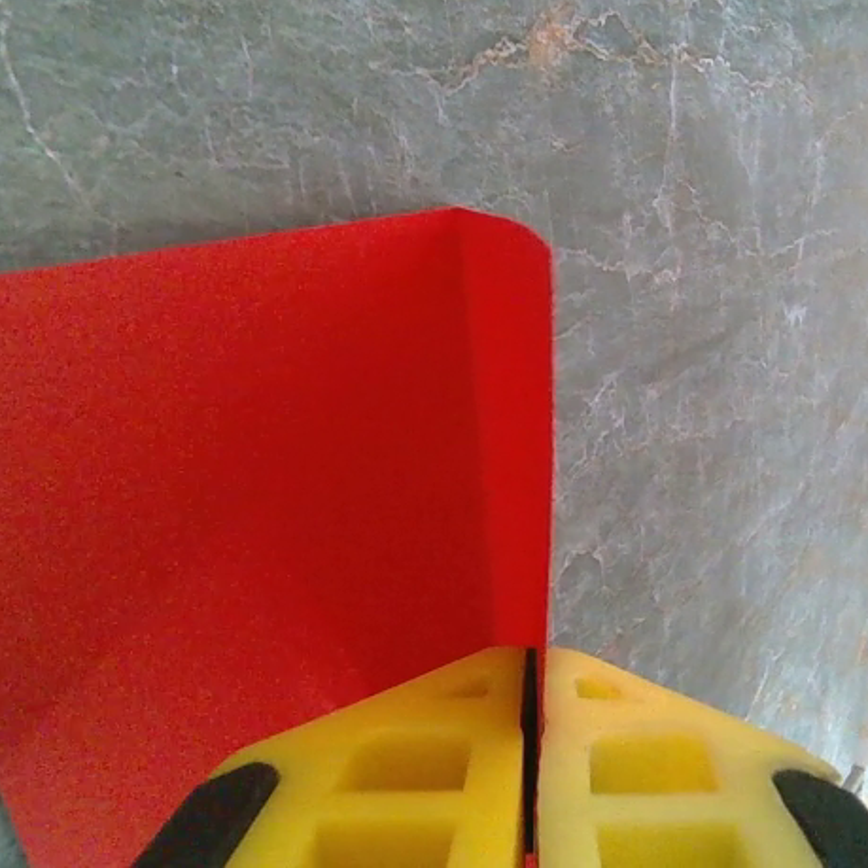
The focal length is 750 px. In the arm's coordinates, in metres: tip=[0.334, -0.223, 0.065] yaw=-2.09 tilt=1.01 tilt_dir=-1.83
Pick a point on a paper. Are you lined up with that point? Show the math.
Paper: at (220, 528)
Going straight down, the gripper lands at: (295, 598)
Gap right in the picture: about -0.011 m
Gap up in the picture: about 0.017 m
Picture right, in the arm's axes = (cos(yaw), sin(yaw)) = (cos(-2.09), sin(-2.09)) = (-0.496, -0.868)
Picture up, in the arm's axes = (-sin(yaw), cos(yaw)) = (0.868, -0.496)
Move = gap right * picture right + gap up * picture up = -0.011 * (-0.496, -0.868) + 0.017 * (0.868, -0.496) = (0.020, 0.001) m
Goal = tip + move = (0.334, -0.223) + (0.020, 0.001) = (0.354, -0.222) m
Length of the move = sqrt(0.020^2 + 0.001^2) = 0.02002 m
Lined up (within 0.02 m)? 0.02002 >= 0.02, so no
